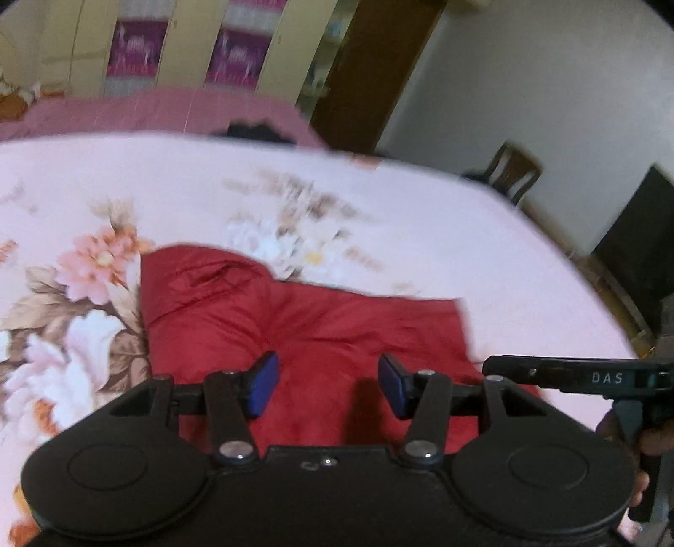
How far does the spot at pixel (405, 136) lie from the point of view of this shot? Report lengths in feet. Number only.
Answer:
9.4
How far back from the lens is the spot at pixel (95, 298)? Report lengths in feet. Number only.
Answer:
0.6
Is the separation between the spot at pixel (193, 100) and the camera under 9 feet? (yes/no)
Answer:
yes
